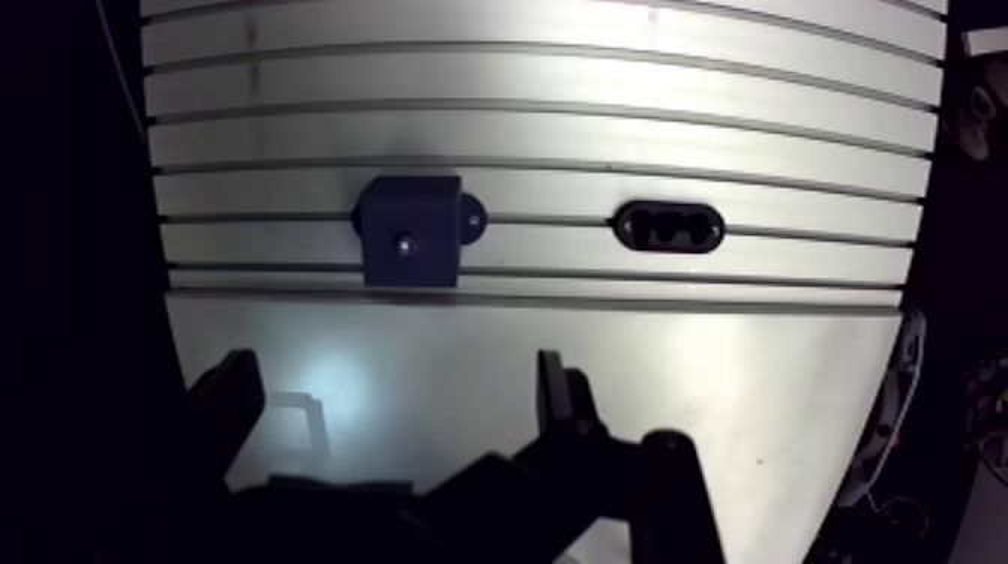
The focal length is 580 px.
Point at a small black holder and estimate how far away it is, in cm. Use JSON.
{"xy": [417, 218], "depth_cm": 43.1}
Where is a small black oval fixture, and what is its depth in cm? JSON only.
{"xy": [656, 225], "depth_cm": 48.4}
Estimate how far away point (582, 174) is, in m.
0.485
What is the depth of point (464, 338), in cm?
53.8
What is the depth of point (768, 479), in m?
0.611
